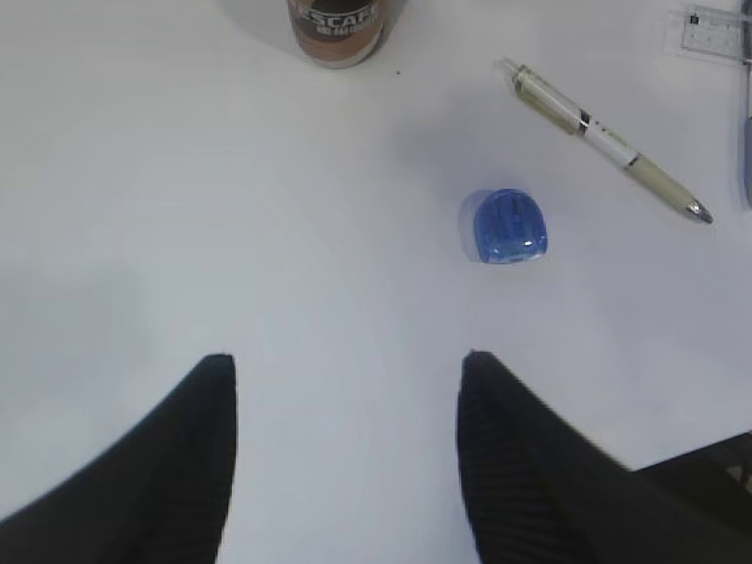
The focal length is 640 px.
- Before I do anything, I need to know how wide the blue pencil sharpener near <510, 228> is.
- Approx. 0.037 m.
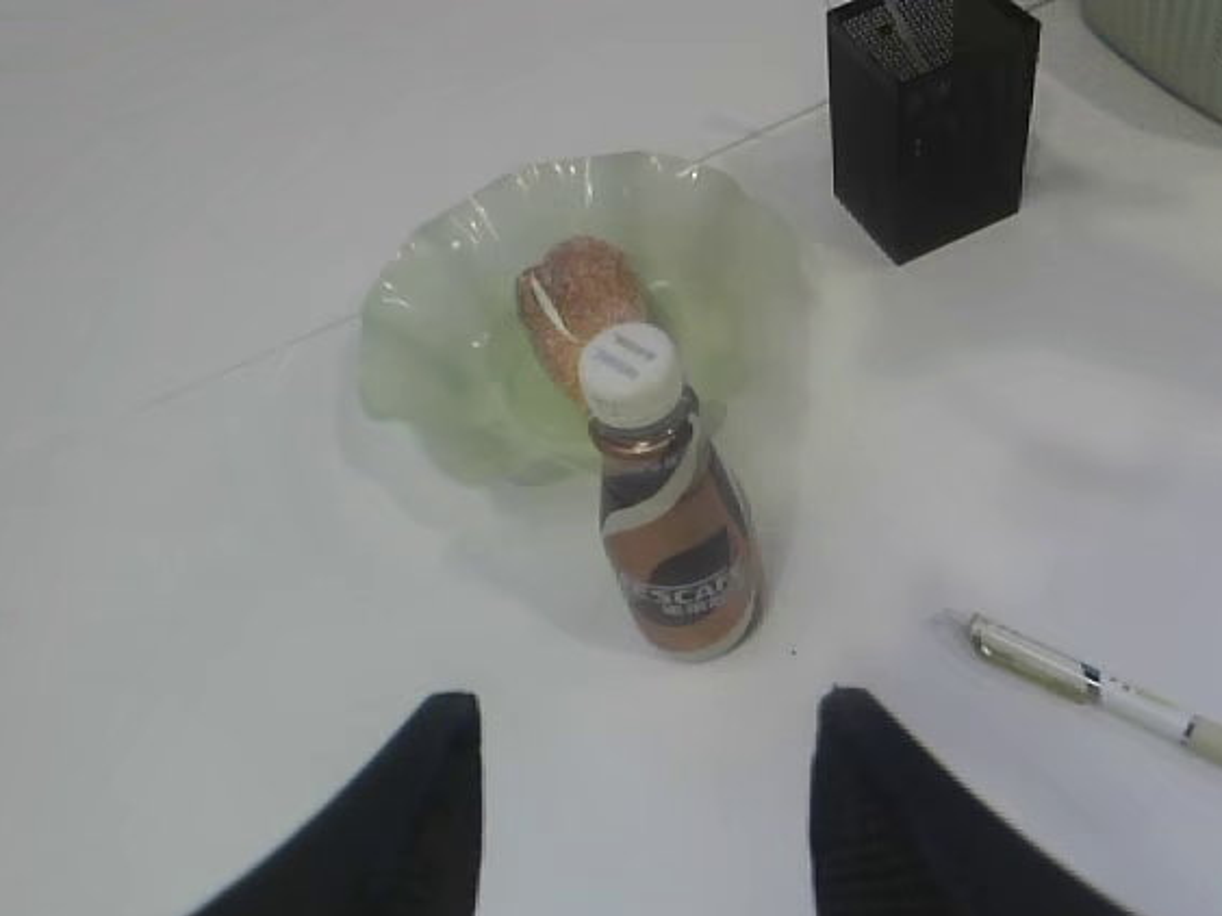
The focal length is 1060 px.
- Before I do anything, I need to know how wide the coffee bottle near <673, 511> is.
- Approx. 0.047 m.
